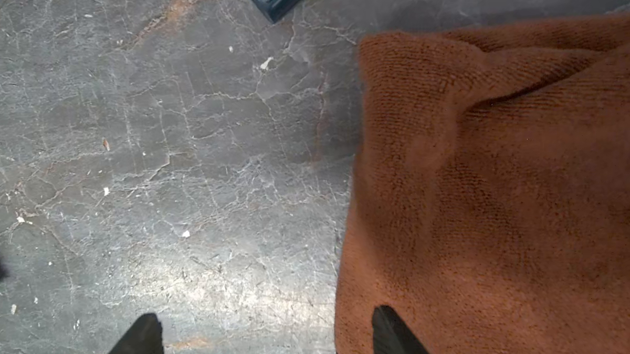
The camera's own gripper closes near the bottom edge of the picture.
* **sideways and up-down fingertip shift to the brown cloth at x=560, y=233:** Right: 4 inches, up: 0 inches.
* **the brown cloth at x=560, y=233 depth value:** 5 inches.
